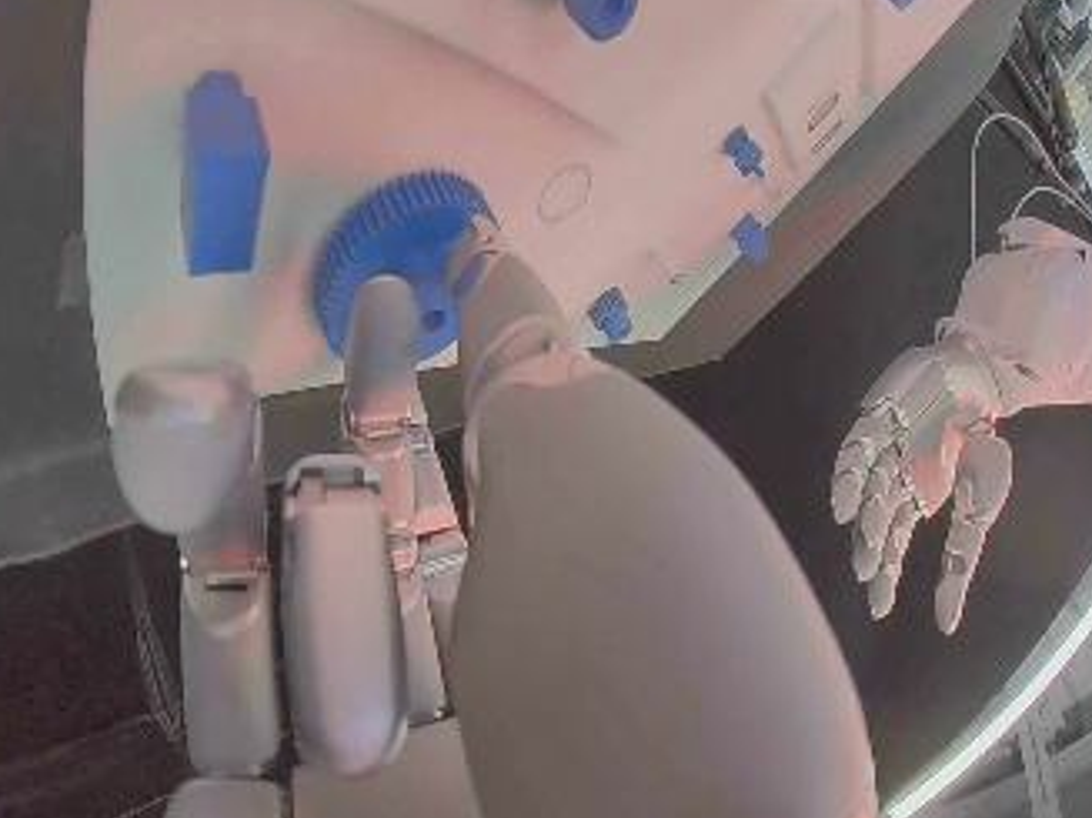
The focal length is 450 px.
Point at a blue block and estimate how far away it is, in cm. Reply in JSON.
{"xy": [225, 145], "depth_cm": 5.8}
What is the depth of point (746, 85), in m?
0.16
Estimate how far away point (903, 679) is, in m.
0.82
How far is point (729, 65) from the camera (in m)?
0.14
